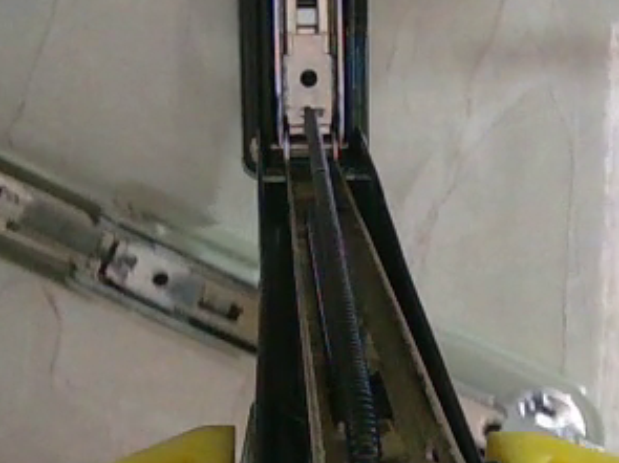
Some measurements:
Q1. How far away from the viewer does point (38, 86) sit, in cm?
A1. 22.2

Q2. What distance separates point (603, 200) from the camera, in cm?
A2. 23.3

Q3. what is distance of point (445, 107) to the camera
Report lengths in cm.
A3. 22.8

